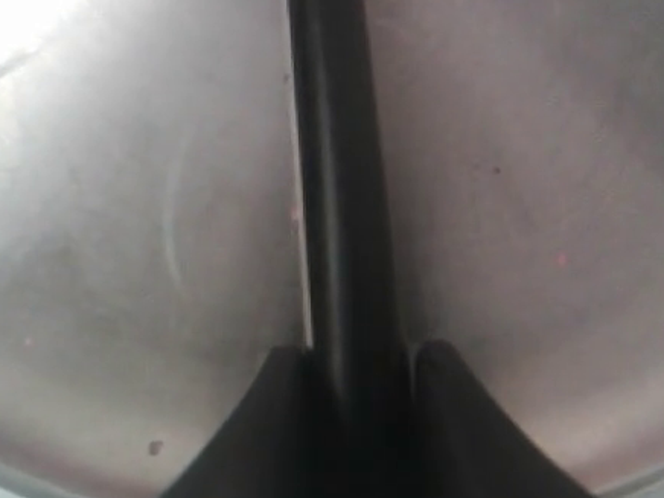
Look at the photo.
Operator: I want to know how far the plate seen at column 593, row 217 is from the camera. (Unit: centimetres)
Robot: 13.8 cm.
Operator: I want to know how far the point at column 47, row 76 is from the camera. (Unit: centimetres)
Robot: 14.0 cm.
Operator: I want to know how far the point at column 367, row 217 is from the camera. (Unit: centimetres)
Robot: 11.8 cm.
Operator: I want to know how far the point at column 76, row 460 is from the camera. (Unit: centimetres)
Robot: 14.0 cm.
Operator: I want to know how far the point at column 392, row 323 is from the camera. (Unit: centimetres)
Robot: 11.6 cm.
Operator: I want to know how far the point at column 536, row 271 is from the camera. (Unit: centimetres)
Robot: 13.9 cm.
